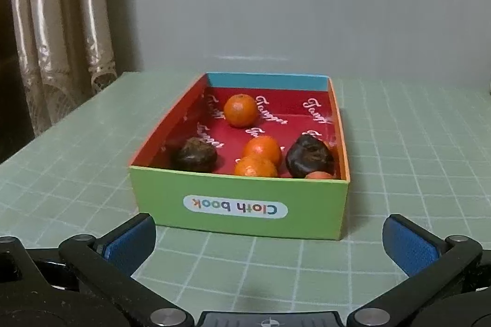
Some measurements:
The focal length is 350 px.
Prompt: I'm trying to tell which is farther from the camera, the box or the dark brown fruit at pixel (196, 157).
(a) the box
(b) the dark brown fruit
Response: a

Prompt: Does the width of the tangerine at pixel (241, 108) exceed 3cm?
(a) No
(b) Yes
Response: b

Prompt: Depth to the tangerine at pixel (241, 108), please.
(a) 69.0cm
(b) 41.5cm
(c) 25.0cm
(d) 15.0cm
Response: b

